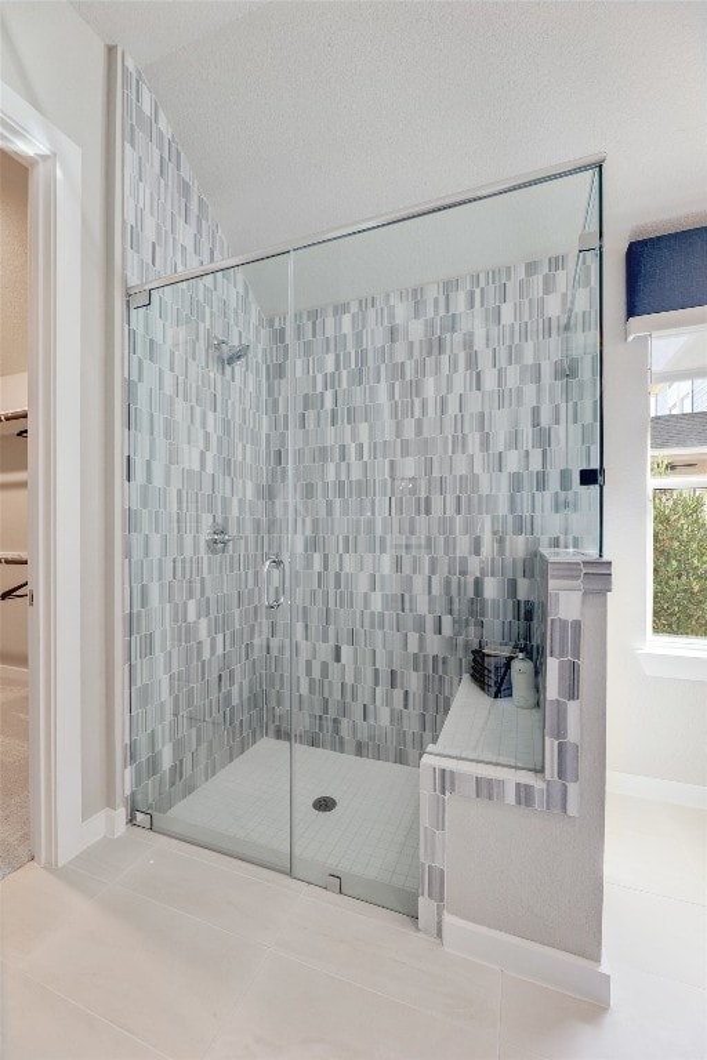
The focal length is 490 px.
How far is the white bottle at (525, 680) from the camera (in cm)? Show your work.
Edge pixels: (522, 653), (525, 709)
Actual size: about 19.3 cm
Apparent size = sqrt((525 - 522)^2 + (709 - 653)^2) = 56 px
Depth = focal length * actual size / apparent size = 490 * 19.3 / 56 = 168.9 cm
